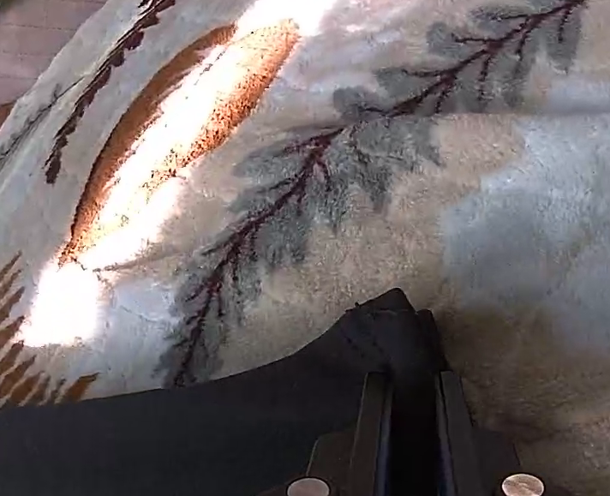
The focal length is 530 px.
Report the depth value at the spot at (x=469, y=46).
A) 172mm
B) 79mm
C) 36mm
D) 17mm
A) 172mm
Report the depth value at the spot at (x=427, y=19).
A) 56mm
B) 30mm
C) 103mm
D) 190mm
D) 190mm
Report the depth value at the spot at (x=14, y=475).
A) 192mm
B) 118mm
A) 192mm
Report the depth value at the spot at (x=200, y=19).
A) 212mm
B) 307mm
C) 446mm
B) 307mm
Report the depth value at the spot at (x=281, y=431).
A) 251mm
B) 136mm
B) 136mm
